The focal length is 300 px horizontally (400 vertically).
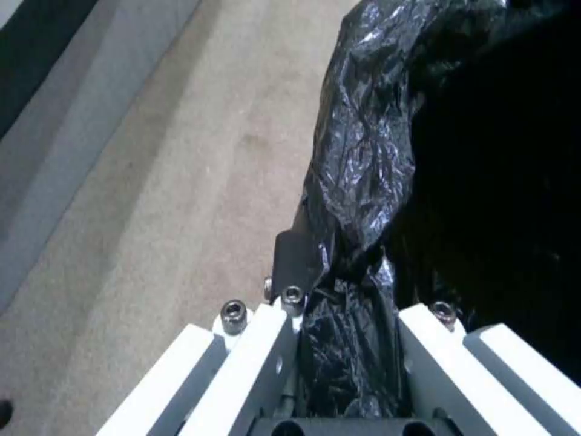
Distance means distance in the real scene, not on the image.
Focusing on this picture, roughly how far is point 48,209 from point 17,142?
0.096 m

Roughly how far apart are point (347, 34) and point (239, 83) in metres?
0.540

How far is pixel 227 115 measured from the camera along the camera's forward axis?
1.922 feet

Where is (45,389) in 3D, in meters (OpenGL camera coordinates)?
(-0.330, -0.168, -0.393)

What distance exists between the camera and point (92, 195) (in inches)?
19.96

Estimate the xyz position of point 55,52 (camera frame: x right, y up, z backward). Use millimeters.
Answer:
(-278, 149, -345)

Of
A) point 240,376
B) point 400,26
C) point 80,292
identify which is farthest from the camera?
point 80,292

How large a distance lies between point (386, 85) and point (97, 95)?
21.42 inches

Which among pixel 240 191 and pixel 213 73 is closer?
pixel 240 191

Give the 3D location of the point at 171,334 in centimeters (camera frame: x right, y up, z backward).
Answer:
(-17.3, -12.2, -42.5)

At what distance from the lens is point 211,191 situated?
1.700 ft

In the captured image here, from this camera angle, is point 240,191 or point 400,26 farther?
point 240,191

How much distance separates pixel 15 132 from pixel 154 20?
0.302 metres

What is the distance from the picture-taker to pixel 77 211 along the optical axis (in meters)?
0.495

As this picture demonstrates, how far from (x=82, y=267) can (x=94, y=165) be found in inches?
5.93

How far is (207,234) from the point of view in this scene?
48.7 centimetres

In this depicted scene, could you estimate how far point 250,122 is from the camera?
58.1cm

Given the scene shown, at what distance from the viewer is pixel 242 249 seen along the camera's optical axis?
478mm

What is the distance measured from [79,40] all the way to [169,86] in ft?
0.605

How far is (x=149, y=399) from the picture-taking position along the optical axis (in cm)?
6.7

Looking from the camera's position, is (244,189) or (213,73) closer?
(244,189)

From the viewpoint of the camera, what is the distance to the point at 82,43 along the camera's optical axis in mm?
445

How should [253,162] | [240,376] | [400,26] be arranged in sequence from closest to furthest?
[240,376] < [400,26] < [253,162]
